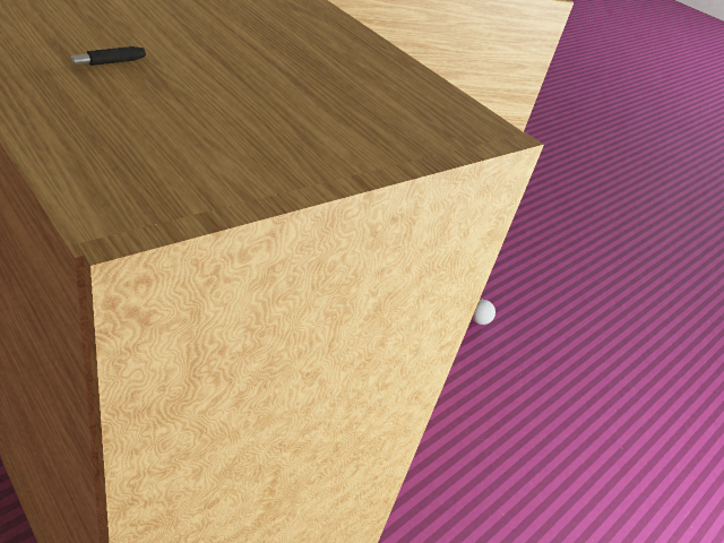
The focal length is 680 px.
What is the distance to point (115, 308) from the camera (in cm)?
30.9

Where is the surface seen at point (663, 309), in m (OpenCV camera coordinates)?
(0.580, 0.073, 1.318)

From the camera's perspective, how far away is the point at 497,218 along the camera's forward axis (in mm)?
483

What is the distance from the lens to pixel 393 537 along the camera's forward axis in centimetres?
84.1

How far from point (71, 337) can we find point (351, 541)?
484 millimetres

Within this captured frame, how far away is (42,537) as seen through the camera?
0.699 m

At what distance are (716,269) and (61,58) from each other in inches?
55.72

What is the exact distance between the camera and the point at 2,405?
0.649 meters

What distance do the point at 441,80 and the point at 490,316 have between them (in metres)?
0.698

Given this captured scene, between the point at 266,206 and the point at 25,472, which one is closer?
the point at 266,206

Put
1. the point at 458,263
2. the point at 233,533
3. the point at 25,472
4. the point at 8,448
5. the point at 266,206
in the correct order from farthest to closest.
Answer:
the point at 8,448 > the point at 25,472 > the point at 233,533 > the point at 458,263 > the point at 266,206

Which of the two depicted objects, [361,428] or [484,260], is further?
[361,428]

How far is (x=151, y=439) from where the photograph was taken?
0.388 m

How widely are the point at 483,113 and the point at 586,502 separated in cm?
66.6

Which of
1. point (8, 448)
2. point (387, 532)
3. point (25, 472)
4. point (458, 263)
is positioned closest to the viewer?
point (458, 263)

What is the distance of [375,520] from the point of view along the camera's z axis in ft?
2.406

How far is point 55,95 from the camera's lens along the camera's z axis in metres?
0.384

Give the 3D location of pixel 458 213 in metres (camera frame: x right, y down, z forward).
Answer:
(0.063, -0.038, 0.445)

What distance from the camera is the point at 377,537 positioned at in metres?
0.777

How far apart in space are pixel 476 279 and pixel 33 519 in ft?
1.770

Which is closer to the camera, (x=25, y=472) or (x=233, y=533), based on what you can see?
(x=233, y=533)

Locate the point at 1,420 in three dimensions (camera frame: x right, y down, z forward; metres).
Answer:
(-0.365, 0.151, 0.694)

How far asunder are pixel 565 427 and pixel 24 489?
0.734 m
